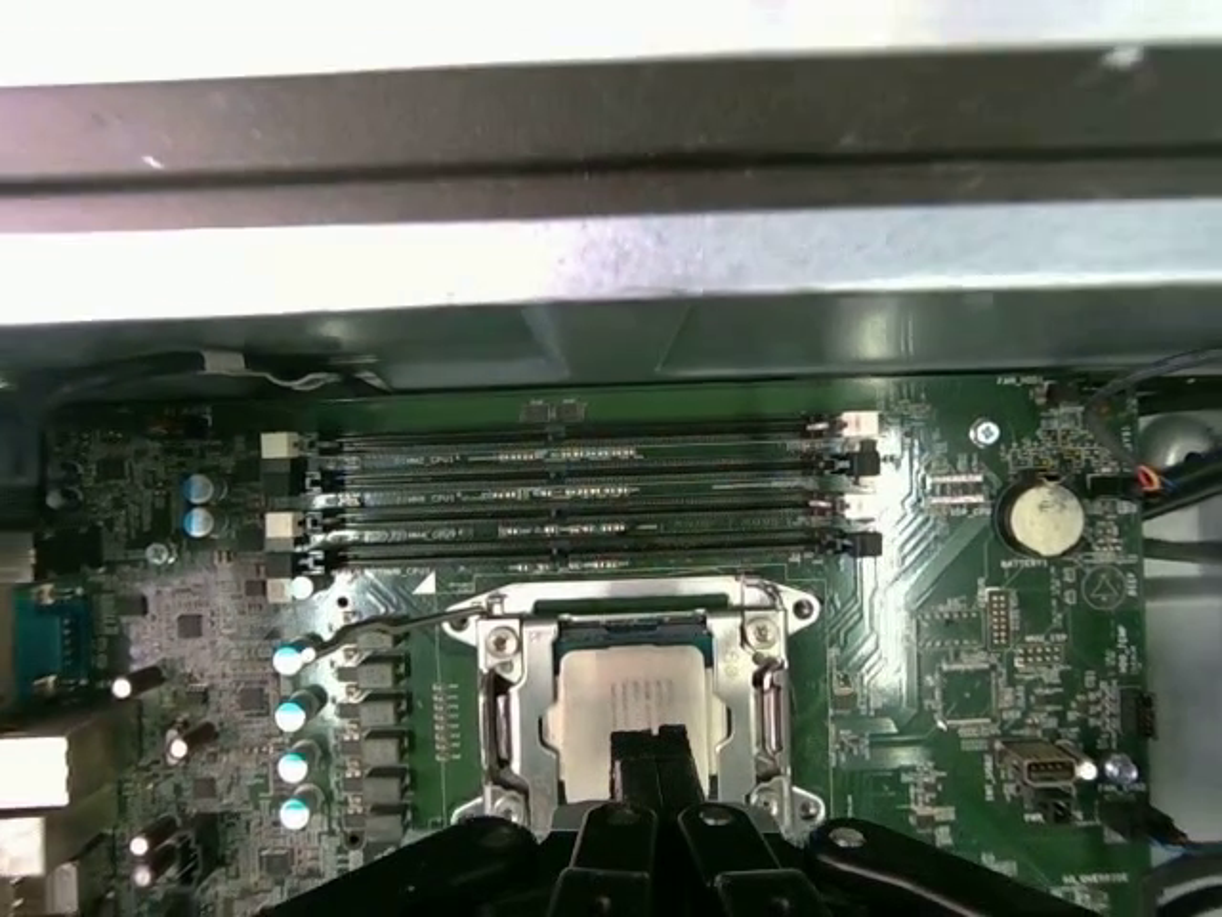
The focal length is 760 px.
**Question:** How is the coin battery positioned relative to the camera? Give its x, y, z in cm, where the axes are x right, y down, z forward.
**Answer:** [11.7, 1.3, 20.2]

